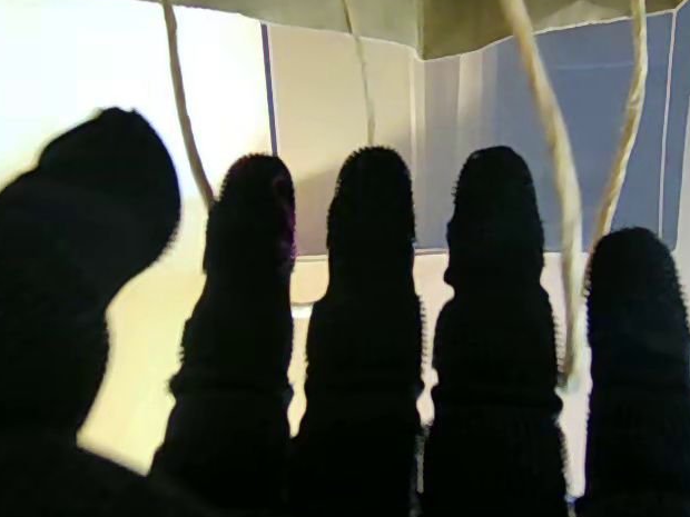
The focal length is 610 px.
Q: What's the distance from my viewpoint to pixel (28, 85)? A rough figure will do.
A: 16 inches.
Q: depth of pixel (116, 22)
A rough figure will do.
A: 16 inches.
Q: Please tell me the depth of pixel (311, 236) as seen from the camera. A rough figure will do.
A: 18 inches.
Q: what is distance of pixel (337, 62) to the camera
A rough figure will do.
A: 17 inches.
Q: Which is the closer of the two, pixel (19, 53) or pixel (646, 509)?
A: Pixel (646, 509).
